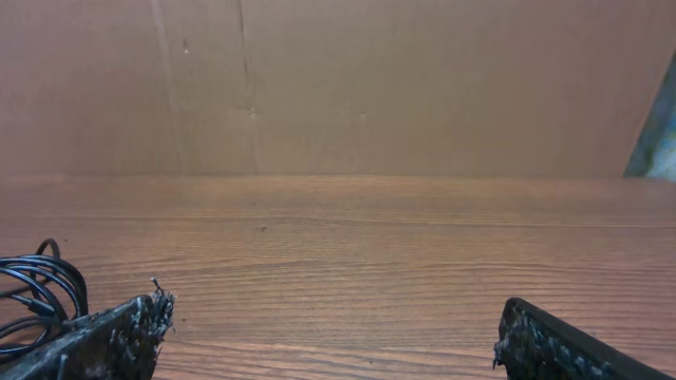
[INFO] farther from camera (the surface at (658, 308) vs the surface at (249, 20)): the surface at (249, 20)
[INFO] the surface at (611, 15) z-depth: 50 centimeters
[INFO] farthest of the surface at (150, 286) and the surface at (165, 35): the surface at (165, 35)
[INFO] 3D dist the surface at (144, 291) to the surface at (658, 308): 52 centimeters
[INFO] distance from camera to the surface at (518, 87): 55 centimeters
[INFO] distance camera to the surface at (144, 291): 36 centimeters
